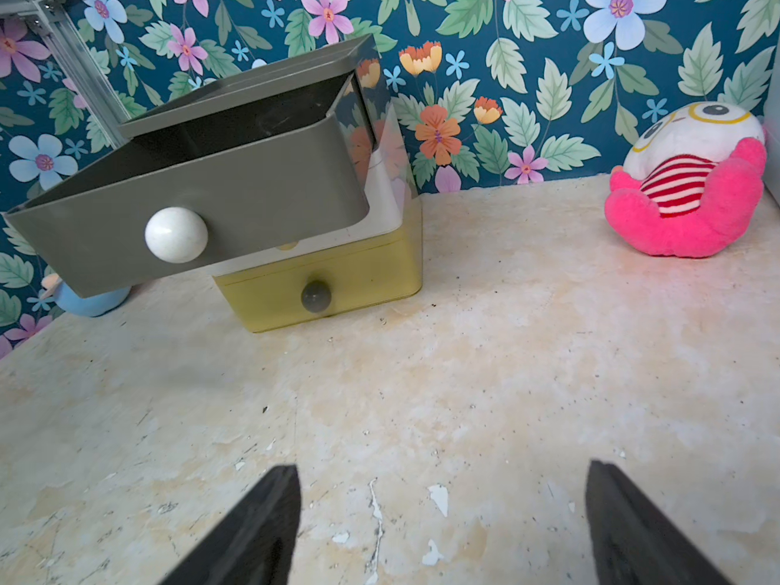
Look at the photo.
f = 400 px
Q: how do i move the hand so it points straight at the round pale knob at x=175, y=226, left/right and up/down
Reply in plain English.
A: To center the round pale knob at x=175, y=226 on the tool axis, the gripper moves 14.0 centimeters left and 0.8 centimeters up.
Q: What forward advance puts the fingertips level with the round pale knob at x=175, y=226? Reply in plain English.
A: Counting only the direction the gripper points, the round pale knob at x=175, y=226 is ahead of the jaw tips by 13.4 centimeters.
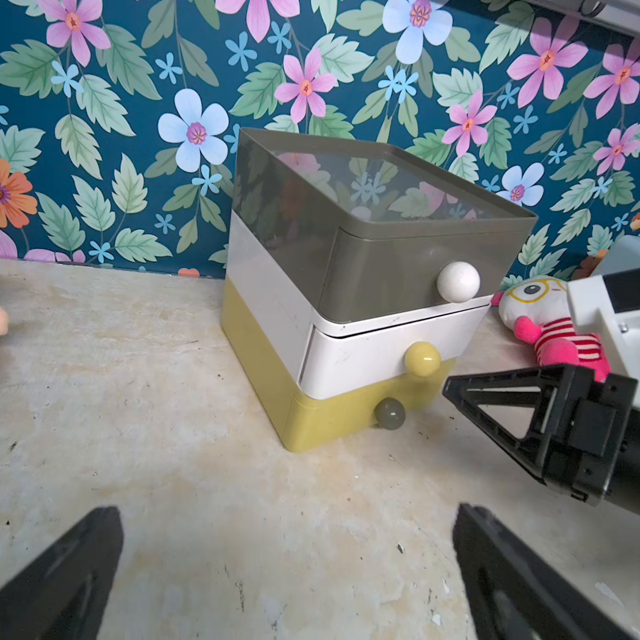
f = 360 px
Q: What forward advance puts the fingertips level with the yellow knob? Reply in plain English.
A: Counting only the direction the gripper points, the yellow knob is ahead of the jaw tips by 19.1 centimeters.
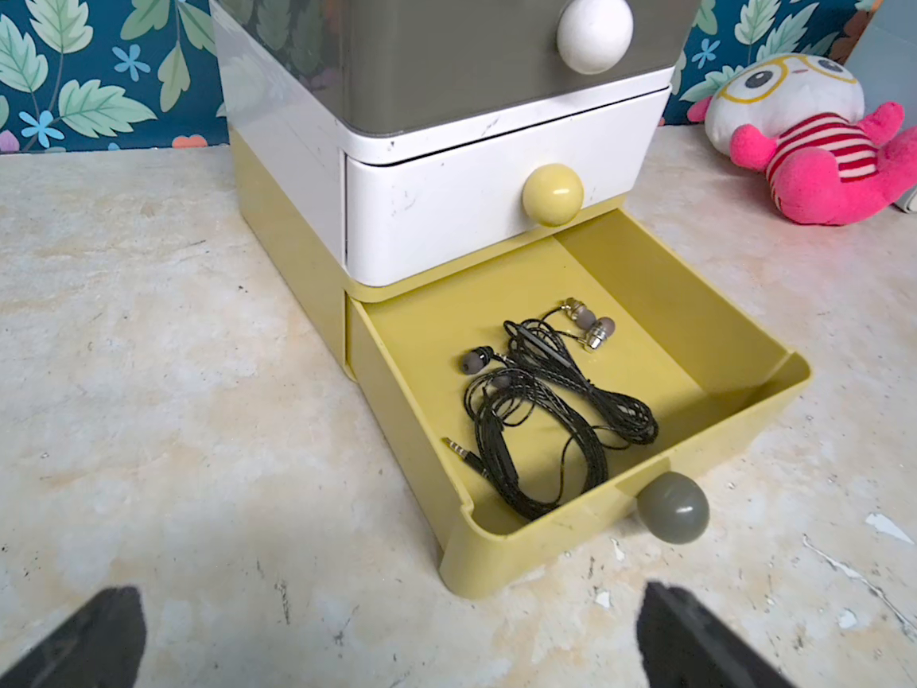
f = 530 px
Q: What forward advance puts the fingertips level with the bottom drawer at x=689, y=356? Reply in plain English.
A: Counting only the direction the gripper points, the bottom drawer at x=689, y=356 is ahead of the jaw tips by 21.4 centimeters.
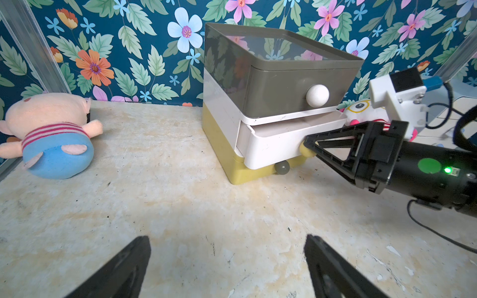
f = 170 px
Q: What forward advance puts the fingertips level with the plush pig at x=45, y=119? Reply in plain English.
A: Counting only the direction the gripper points, the plush pig at x=45, y=119 is ahead of the jaw tips by 20.6 centimeters.
